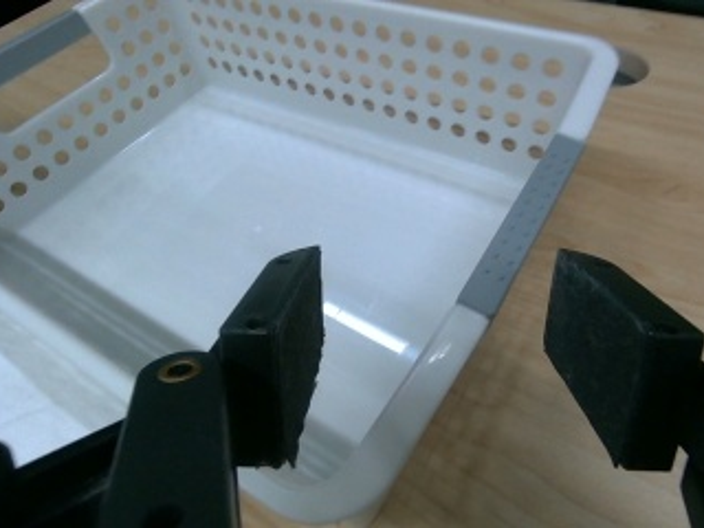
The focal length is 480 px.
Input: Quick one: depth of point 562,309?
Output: 9.2 centimeters
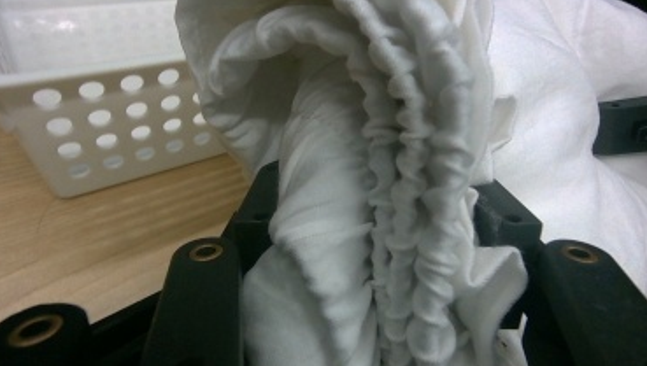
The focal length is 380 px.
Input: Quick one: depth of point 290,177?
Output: 8.1 centimeters
